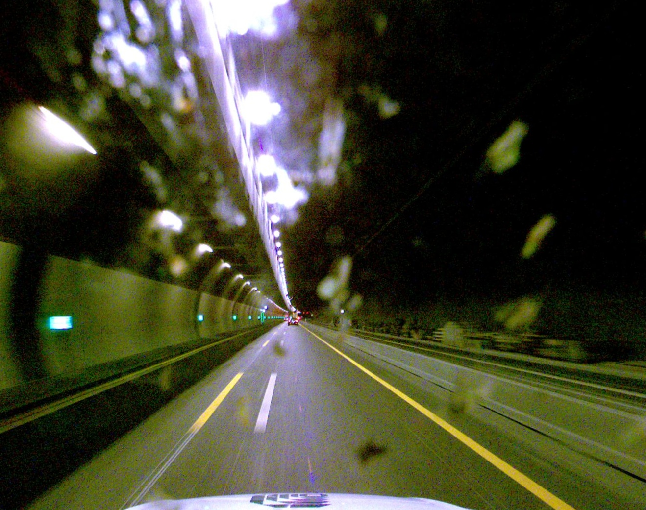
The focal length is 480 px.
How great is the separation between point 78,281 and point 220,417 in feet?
27.3

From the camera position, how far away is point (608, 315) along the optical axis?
16900 mm

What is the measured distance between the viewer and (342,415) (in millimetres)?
7090

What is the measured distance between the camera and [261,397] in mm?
8556

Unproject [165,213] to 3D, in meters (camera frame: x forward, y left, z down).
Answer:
(16.72, 5.64, -1.45)

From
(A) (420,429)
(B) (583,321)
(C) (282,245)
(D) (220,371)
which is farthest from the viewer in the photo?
(C) (282,245)

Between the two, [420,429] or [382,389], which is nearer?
[420,429]

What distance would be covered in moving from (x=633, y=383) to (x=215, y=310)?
31.3 m

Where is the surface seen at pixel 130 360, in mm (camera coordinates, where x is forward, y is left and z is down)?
(14844, 6374, 3407)

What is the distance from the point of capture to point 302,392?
932 cm

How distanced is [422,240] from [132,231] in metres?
19.1

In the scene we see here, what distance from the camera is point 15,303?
9903 mm

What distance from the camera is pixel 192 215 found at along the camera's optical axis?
63.4 ft

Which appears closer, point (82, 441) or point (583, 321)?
point (82, 441)

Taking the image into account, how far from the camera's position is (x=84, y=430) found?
5.96 m

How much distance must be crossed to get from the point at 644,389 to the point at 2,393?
507 inches

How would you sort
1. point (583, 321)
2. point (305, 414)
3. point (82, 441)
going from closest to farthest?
point (82, 441)
point (305, 414)
point (583, 321)

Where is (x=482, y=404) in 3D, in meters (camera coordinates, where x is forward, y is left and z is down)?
(8.02, -2.66, 2.50)

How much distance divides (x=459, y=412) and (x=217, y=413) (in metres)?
3.78

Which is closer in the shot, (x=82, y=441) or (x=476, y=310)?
(x=82, y=441)

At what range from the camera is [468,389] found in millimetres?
8742

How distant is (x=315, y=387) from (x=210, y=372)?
4026 millimetres

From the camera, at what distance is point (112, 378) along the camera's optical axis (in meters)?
11.2
